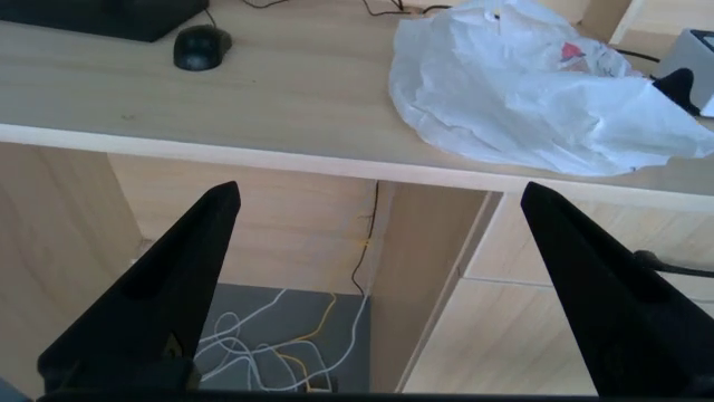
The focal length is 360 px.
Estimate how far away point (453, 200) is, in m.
0.451
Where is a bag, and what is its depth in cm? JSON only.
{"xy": [536, 83], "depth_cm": 24.3}
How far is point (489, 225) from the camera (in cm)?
34.7
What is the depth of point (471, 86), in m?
0.286
